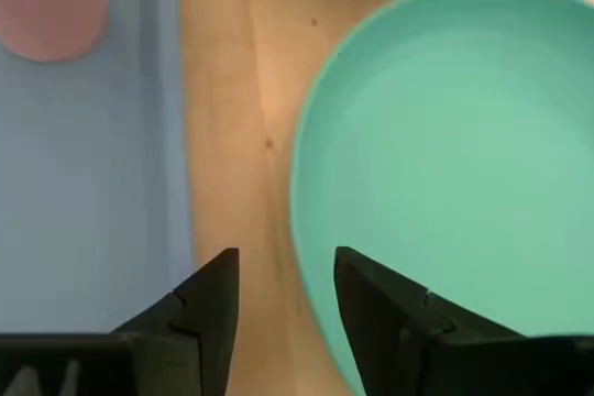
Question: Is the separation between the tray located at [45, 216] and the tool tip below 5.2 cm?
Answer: No.

